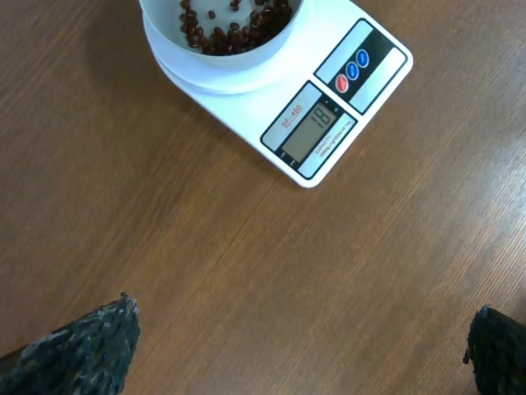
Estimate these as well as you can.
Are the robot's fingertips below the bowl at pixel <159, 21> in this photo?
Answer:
Yes.
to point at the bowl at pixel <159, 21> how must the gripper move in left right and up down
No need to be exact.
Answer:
Left by 11 centimetres, up by 7 centimetres.
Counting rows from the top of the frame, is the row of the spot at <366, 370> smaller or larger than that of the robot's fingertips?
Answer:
The row number is larger for the spot at <366, 370>.
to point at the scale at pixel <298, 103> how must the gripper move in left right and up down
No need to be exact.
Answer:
Left by 1 centimetre, up by 1 centimetre.
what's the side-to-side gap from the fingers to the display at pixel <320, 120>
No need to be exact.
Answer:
Right by 1 centimetre.
